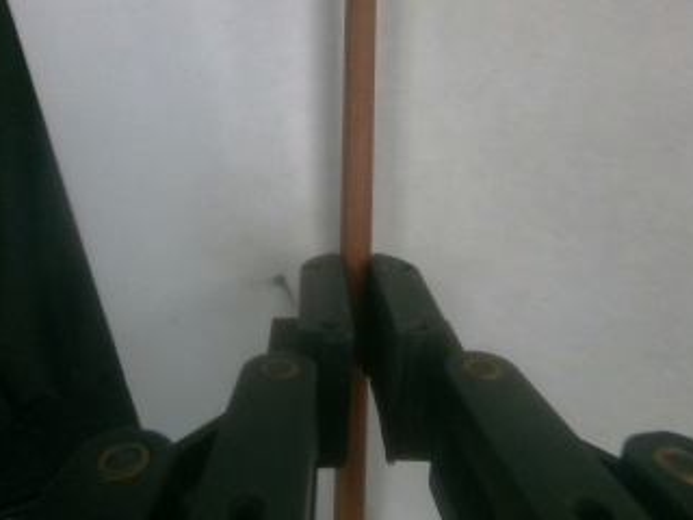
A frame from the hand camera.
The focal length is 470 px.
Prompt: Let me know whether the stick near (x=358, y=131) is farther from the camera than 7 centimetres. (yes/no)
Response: yes

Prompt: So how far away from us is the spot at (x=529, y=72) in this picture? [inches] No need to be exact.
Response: 5

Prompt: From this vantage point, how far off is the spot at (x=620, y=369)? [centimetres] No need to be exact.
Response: 13

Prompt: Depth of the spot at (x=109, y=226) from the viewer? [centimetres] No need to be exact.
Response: 11

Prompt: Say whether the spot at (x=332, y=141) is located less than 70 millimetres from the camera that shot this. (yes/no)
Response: no

